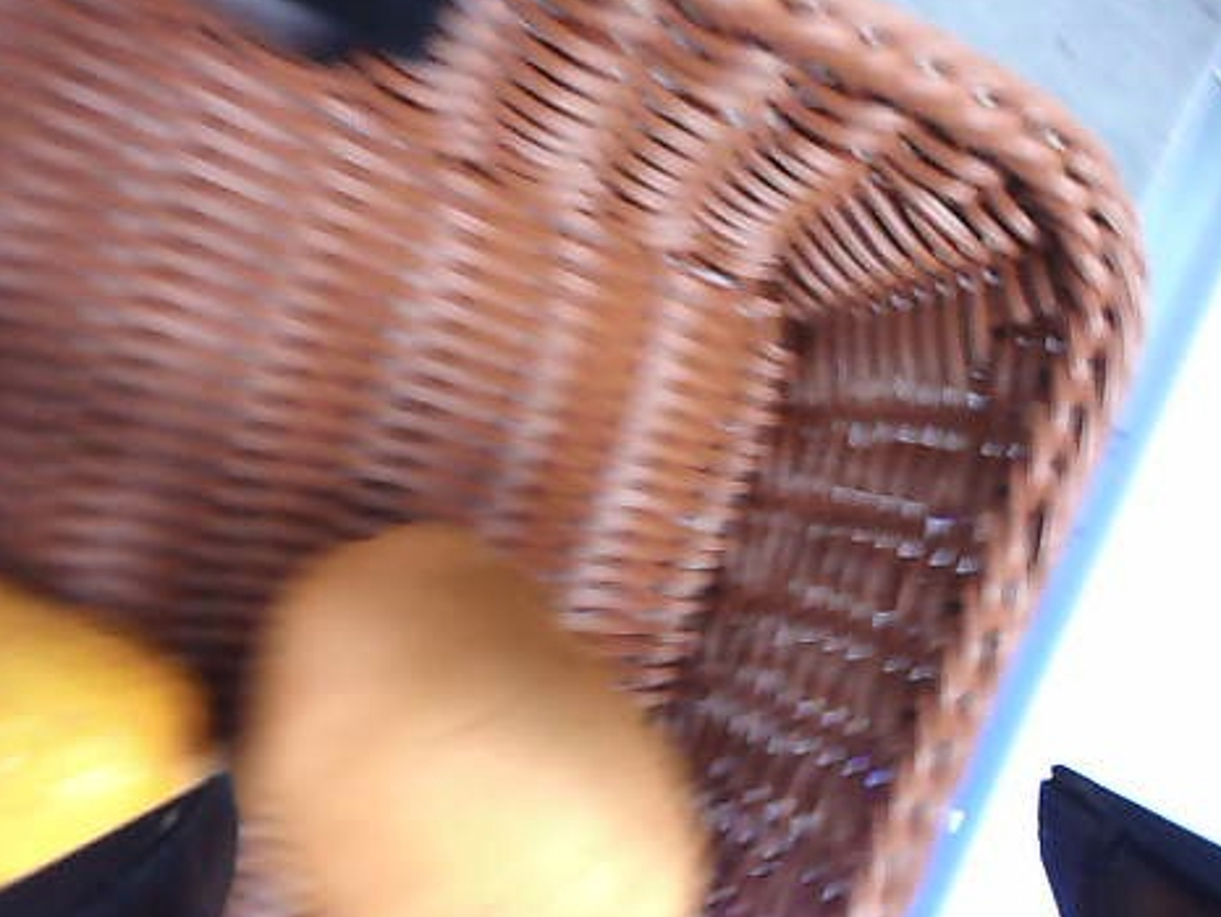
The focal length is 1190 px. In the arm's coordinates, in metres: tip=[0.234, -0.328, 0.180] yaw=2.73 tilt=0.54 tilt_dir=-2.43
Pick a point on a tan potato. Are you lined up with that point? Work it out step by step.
Tan potato: at (467, 779)
Spot straight below the gripper: (529, 779)
Gap right in the picture ≈ -0.010 m
Gap up in the picture ≈ 0.000 m
Picture right, in the arm's axes = (cos(yaw), sin(yaw)) = (cos(2.73), sin(2.73)) = (-0.916, 0.400)
Picture up, in the arm's axes = (-sin(yaw), cos(yaw)) = (-0.400, -0.916)
Move = gap right × picture right + gap up × picture up = -0.010 × (-0.916, 0.400) + 0.000 × (-0.400, -0.916) = (0.009, -0.004) m
Target = tip + move = (0.234, -0.328) + (0.009, -0.004) = (0.243, -0.332) m
Length of the move = √(0.009² + (-0.004)²) = 0.010 m
Lined up (within 0.02 m)? 0.010 < 0.02, so yes
